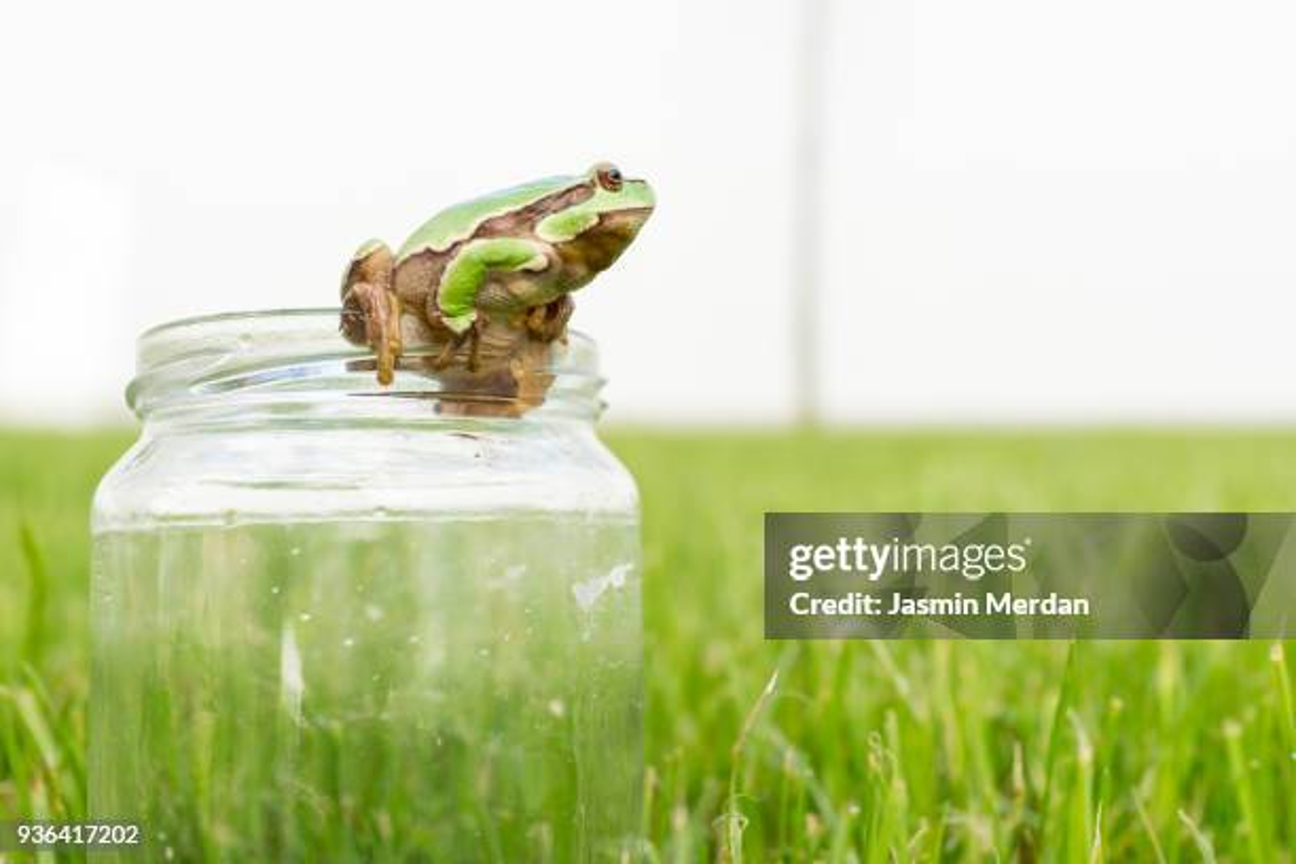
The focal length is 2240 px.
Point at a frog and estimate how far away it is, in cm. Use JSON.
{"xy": [492, 267], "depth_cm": 29.2}
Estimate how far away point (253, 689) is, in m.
0.323
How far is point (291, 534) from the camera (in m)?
0.322
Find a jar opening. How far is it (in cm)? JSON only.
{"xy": [339, 373], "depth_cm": 30.9}
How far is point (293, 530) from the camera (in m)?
0.321
